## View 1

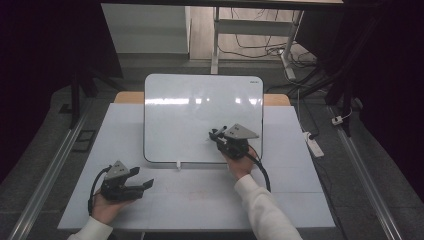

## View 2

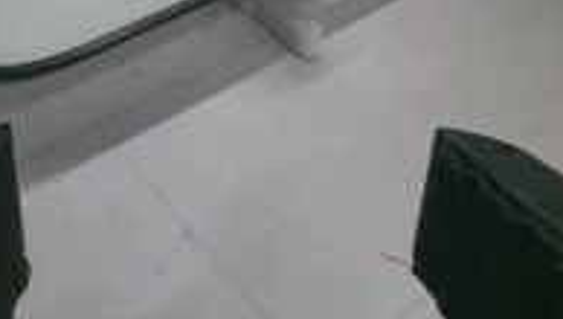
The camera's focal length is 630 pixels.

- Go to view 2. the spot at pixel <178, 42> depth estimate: 8.0 inches
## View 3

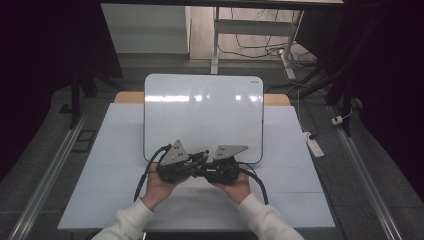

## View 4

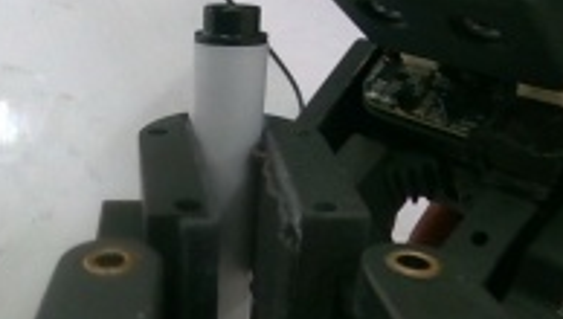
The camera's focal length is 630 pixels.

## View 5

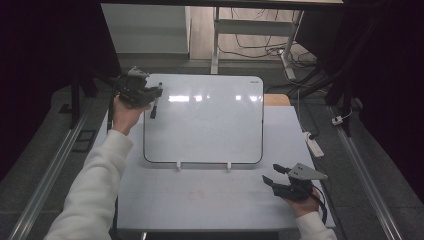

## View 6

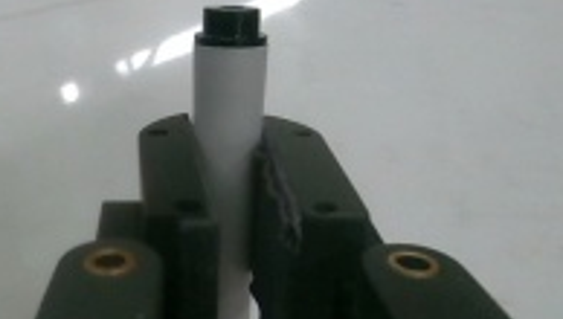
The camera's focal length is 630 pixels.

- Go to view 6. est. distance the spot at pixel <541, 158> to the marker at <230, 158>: 5.9 inches
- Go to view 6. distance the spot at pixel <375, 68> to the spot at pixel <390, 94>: 0.3 inches
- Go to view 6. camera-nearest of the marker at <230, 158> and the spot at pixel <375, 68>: the marker at <230, 158>
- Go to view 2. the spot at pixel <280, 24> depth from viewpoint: 8.2 inches
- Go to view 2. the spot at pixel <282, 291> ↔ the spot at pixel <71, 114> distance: 3.0 inches
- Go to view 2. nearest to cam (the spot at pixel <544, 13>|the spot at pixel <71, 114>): the spot at pixel <71, 114>
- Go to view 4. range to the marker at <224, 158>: 4.1 inches
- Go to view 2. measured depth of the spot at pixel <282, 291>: 6.1 inches
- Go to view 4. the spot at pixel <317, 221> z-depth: 3.4 inches
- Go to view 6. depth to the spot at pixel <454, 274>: 3.2 inches
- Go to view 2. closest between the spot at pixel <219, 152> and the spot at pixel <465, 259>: the spot at pixel <465, 259>
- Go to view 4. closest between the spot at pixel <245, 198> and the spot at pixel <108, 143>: the spot at pixel <245, 198>
